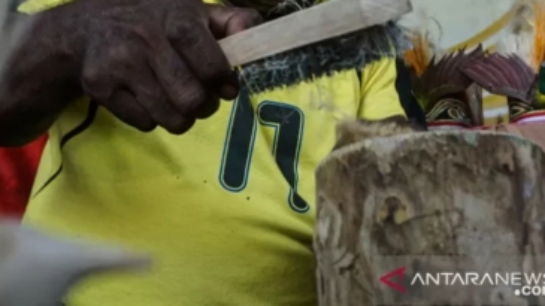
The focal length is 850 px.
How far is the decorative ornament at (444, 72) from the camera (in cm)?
103.3
